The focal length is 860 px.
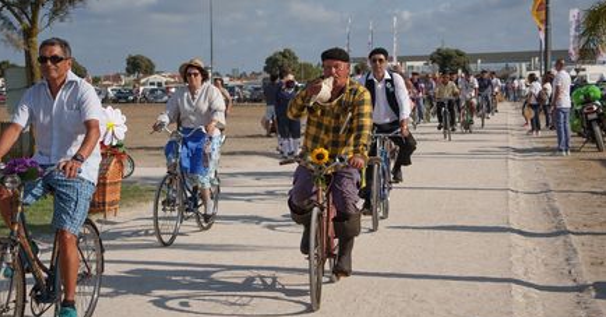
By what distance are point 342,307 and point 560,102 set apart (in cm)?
1357

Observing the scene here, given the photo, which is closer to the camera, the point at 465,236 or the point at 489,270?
the point at 489,270

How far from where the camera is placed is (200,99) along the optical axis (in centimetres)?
930

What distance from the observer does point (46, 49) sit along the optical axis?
5.51 meters

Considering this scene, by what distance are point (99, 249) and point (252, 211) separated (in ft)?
17.2

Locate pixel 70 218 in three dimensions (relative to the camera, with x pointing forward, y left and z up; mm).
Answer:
(5386, 1461, -377)

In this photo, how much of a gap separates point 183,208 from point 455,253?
289 centimetres

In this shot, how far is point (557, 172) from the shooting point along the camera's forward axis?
614 inches

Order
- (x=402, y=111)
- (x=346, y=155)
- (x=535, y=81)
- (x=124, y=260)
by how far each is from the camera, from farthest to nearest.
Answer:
(x=535, y=81)
(x=402, y=111)
(x=124, y=260)
(x=346, y=155)

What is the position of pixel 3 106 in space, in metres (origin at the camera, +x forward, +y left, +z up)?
(72.84, 25.46, 4.39)

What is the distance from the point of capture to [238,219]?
1054 centimetres

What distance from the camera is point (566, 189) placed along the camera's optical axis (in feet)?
43.3

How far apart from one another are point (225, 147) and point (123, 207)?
11.4 metres

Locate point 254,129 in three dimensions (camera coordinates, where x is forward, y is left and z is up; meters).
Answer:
(32.46, 1.82, 1.11)

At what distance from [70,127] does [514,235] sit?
17.9ft

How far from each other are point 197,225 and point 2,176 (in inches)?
191

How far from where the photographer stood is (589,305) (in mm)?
6386

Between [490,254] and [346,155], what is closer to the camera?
[346,155]

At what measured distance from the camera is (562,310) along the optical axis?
6286 millimetres

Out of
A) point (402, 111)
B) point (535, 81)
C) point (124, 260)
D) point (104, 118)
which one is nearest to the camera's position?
point (104, 118)

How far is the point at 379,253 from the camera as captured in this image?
8385 millimetres

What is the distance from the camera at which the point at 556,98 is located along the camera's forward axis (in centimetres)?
1877

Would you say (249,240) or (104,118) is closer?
(104,118)
